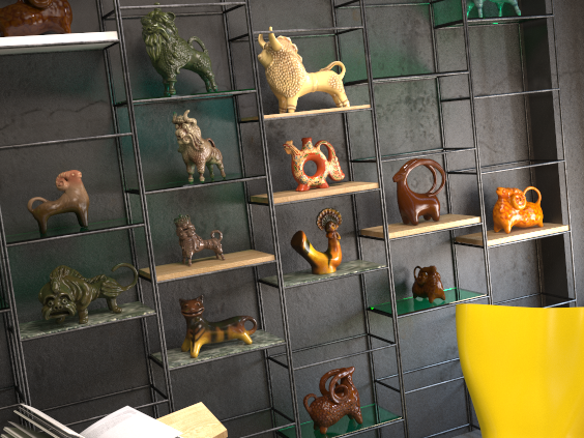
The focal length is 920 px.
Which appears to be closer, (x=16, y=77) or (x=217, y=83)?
(x=16, y=77)

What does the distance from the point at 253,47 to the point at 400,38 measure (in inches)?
33.9

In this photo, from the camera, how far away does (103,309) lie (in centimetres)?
365

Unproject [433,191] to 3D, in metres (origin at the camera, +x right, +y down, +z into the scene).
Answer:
(0.66, -0.13, 4.24)

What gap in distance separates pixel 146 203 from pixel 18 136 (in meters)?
0.55

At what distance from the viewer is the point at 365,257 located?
13.5 feet

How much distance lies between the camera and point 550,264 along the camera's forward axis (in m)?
4.47

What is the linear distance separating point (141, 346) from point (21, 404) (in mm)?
715

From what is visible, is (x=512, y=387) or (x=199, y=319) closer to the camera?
(x=512, y=387)

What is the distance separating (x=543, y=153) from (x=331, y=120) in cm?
112

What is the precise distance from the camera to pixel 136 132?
11.2 ft

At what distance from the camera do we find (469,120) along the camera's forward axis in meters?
4.30

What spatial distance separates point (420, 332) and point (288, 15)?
157cm

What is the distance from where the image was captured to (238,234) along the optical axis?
3882mm

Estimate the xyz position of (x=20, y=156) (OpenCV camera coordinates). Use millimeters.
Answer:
(-1006, -232, 3526)

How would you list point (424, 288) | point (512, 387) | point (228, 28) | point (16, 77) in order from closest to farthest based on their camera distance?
point (512, 387), point (16, 77), point (228, 28), point (424, 288)

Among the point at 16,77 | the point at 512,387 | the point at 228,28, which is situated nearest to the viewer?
the point at 512,387

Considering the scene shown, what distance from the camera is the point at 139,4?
3.66m

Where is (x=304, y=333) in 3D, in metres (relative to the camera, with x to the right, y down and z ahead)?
(0.06, 0.50, 4.03)

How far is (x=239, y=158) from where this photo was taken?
12.7 ft

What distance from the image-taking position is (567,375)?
296cm

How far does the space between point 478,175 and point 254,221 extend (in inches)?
39.9

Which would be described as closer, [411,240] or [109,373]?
[109,373]
